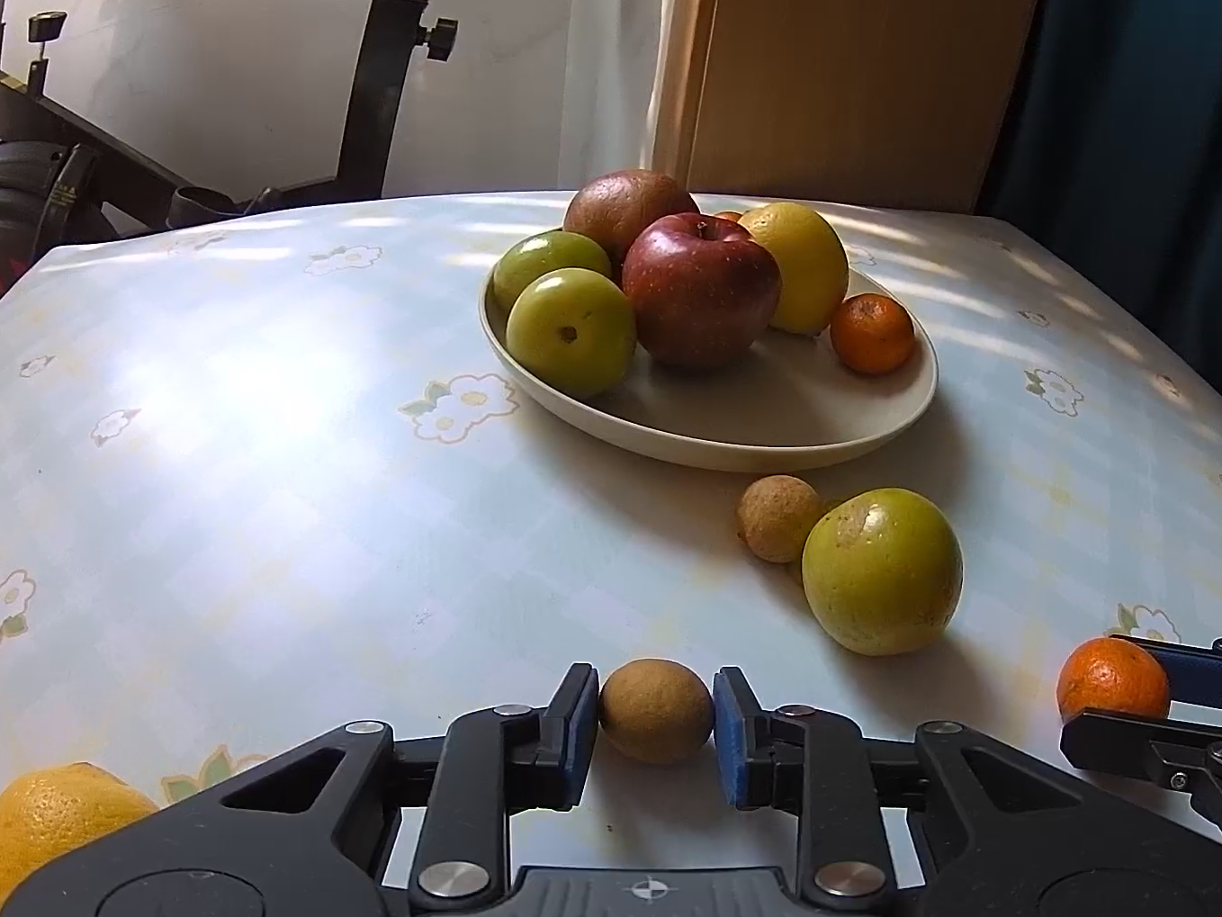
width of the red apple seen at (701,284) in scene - 59 millimetres
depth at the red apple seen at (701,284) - 227 millimetres
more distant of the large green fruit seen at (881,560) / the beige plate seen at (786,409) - the beige plate
